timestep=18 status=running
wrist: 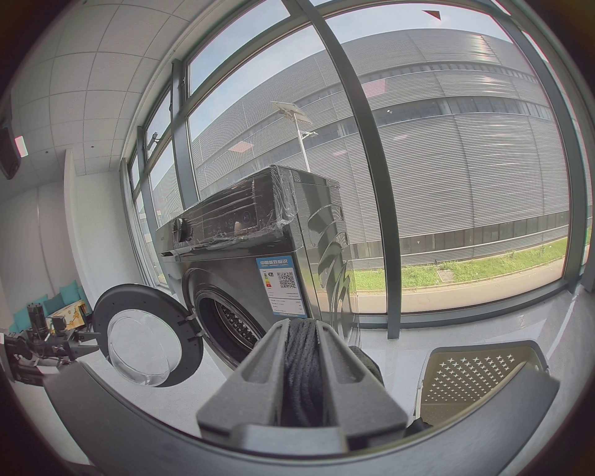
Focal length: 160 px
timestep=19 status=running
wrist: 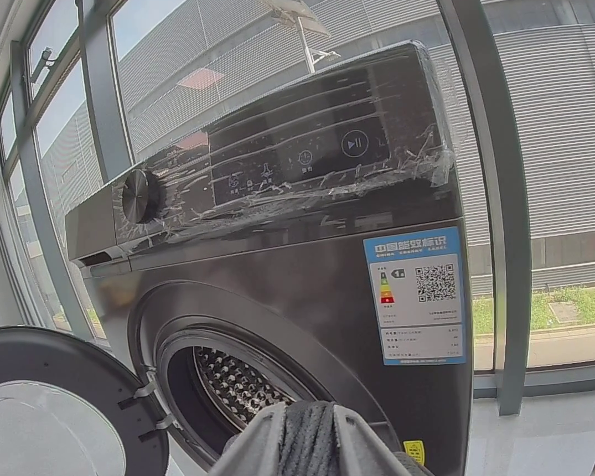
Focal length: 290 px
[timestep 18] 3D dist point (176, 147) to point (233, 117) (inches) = 26.5
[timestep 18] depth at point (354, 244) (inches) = 32.3
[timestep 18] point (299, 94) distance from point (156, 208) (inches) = 99.9
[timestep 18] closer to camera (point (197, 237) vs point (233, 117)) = point (197, 237)
